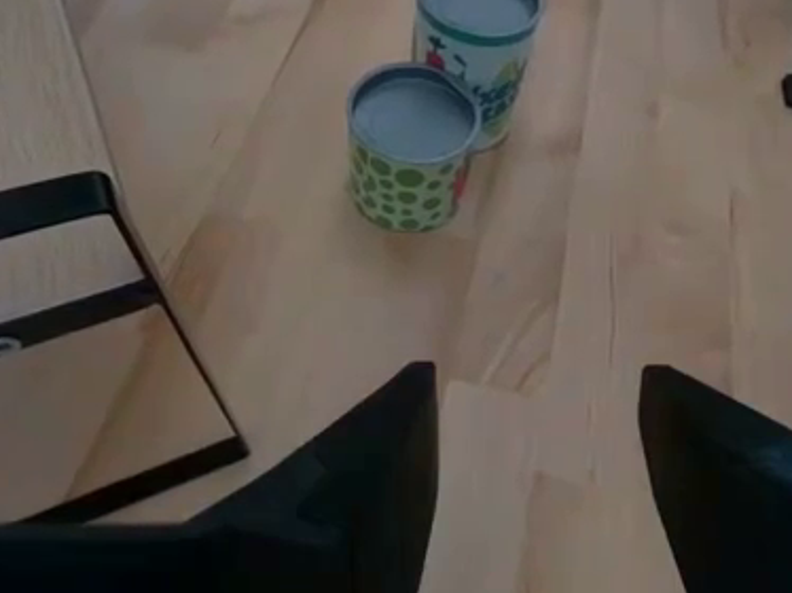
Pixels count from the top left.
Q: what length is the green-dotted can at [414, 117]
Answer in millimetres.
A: 82
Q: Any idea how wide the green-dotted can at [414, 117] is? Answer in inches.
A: 2.1
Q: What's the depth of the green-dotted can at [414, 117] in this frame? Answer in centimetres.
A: 33.2
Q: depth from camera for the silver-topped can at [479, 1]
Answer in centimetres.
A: 33.9
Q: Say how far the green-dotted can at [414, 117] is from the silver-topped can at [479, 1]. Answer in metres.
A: 0.068
